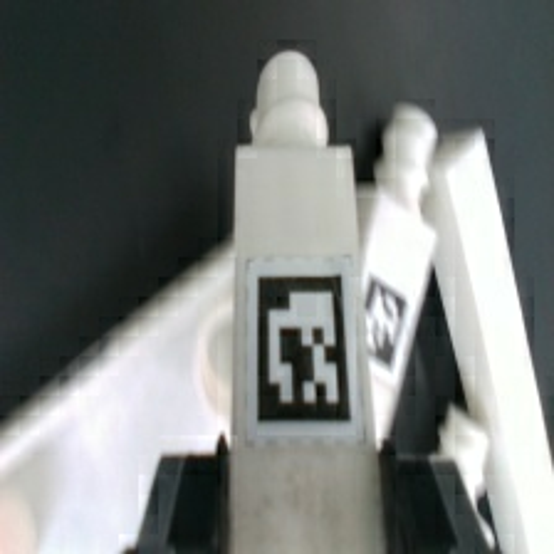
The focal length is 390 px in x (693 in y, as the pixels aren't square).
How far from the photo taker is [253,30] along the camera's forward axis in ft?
0.589

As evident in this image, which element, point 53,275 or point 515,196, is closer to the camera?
point 53,275

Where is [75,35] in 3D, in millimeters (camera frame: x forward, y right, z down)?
(167, -87, -57)

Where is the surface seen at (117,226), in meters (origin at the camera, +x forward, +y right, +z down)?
(0.176, -0.073, -0.012)

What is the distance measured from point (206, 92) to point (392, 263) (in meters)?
0.094

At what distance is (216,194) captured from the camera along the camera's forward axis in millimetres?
182

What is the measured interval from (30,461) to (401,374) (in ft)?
0.591

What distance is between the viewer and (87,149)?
0.171m

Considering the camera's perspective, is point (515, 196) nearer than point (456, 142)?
No

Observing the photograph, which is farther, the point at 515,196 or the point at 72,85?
the point at 515,196

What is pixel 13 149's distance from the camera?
0.545ft

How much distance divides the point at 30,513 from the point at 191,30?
0.143 metres

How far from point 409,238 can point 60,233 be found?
0.153 m

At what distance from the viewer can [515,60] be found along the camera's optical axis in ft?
0.671

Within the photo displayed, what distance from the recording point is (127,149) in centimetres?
17.4

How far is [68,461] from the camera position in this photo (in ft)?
0.587

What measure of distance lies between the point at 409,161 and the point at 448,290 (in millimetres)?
48

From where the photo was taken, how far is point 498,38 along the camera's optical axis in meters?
0.202

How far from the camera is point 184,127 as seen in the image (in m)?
0.178

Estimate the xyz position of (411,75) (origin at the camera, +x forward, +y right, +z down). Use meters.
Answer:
(0.195, 0.065, -0.055)

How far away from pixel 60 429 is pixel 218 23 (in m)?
0.125
